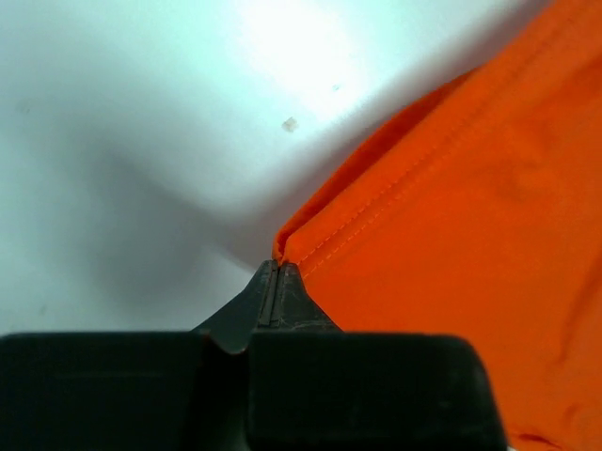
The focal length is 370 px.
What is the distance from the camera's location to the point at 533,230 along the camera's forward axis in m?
0.226

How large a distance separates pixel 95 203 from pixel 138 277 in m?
0.046

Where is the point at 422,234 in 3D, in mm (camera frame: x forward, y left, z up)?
(212, -74, -3)

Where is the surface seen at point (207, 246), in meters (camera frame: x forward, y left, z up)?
(0.202, 0.047, -0.010)

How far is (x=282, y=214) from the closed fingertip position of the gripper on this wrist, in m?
0.060

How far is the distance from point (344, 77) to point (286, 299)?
0.131 m

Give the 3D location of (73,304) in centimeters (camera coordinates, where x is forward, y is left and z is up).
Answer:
(19.9, 11.9, -4.1)

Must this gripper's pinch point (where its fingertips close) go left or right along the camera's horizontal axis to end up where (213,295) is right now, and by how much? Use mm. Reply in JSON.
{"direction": "left", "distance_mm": 42}

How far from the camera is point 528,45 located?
0.581 feet

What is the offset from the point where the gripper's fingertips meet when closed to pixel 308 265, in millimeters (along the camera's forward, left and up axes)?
(31, -12, -1)

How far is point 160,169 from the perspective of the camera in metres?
0.183

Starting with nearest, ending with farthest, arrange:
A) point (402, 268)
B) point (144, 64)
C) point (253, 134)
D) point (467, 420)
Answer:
point (467, 420) < point (144, 64) < point (253, 134) < point (402, 268)

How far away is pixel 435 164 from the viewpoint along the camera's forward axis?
0.189 meters

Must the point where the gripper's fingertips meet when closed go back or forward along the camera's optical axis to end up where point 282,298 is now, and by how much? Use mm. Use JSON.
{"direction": "back", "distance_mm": 47}

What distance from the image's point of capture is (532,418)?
0.913 ft

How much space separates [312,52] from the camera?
17.8 centimetres

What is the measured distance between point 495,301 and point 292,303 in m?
0.197

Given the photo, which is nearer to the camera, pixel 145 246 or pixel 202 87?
pixel 202 87

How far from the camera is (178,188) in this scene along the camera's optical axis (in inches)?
7.39

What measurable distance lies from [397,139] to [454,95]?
0.114ft

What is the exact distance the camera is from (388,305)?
0.227 metres

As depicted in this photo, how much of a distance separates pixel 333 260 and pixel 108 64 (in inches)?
5.50

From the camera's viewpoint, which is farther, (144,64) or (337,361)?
(144,64)

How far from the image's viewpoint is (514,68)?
17.9 cm

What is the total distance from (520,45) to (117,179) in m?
0.207

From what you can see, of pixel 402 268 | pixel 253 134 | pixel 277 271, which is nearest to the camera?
pixel 277 271

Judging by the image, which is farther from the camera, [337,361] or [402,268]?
[402,268]
